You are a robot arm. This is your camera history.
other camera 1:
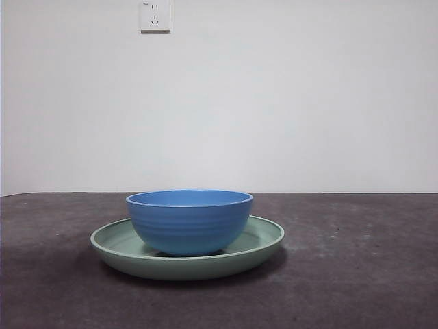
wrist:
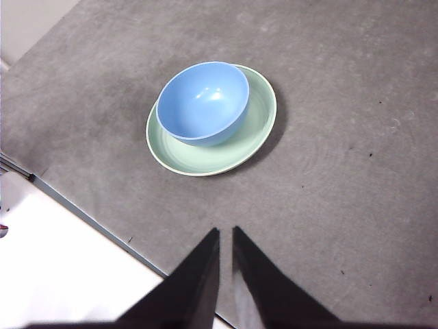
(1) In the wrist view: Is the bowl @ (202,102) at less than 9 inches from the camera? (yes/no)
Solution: no
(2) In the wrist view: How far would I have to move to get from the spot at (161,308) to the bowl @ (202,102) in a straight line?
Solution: 16.9 inches
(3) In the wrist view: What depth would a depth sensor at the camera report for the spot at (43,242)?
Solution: 17.7 inches
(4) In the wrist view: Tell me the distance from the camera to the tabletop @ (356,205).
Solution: 14.2 inches
